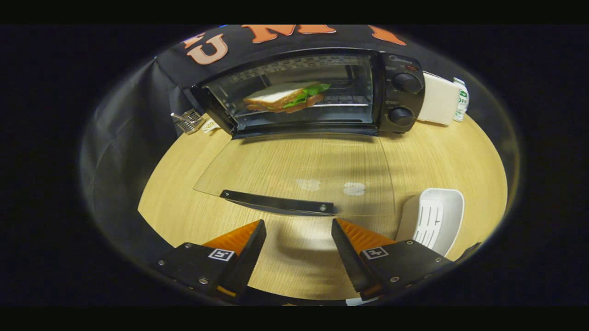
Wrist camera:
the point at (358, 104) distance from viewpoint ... 0.19 metres
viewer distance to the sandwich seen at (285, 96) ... 0.20 metres
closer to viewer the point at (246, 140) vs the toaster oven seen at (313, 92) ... the toaster oven seen at (313, 92)
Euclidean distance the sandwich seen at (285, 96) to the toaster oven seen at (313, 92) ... 0.04 metres
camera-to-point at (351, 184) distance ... 0.21 metres
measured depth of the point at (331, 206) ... 0.18 metres
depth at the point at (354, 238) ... 0.10 metres
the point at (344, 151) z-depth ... 0.23 metres
